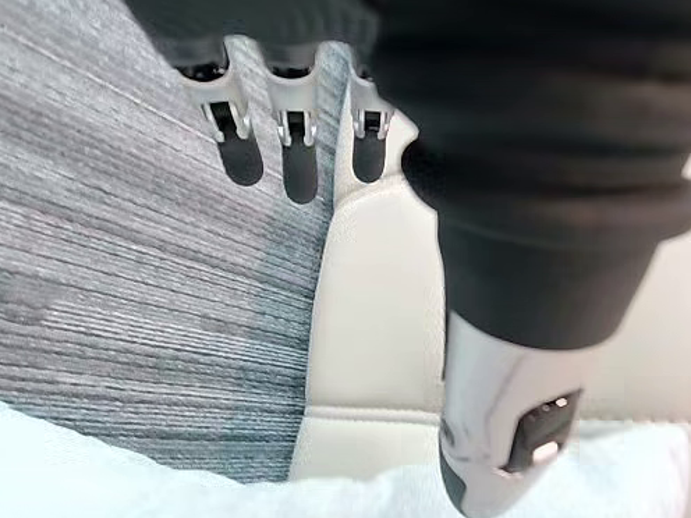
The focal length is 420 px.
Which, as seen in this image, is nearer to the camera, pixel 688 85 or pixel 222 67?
pixel 688 85

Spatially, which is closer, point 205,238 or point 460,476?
point 460,476

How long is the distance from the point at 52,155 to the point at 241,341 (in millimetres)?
213

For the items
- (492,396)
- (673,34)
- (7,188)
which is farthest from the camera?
(7,188)

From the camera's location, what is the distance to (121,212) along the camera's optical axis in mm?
352

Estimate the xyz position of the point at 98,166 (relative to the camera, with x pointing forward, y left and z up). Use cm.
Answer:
(34.6, 19.4, 7.2)

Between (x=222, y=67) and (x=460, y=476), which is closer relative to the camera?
(x=460, y=476)

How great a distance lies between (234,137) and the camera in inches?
6.55

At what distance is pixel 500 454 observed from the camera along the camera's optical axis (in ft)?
0.24

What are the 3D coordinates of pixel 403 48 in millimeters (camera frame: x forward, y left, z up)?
(57, -8, 28)

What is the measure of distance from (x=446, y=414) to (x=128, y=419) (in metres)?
0.33

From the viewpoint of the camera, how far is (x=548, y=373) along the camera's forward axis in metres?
0.06

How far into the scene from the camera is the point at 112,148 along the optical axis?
355mm

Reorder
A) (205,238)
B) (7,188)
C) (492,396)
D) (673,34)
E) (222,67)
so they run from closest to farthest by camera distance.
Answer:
1. (673,34)
2. (492,396)
3. (222,67)
4. (7,188)
5. (205,238)

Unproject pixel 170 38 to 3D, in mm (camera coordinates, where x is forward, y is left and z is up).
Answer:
(83, 33, 42)

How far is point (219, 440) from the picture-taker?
1.241 ft

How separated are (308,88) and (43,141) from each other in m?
0.28

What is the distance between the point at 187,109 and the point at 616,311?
0.42m

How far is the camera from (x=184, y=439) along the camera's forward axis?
14.05 inches

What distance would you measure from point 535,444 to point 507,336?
0.077 ft

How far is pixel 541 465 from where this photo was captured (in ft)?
0.25

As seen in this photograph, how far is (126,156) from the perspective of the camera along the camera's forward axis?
1.184 feet
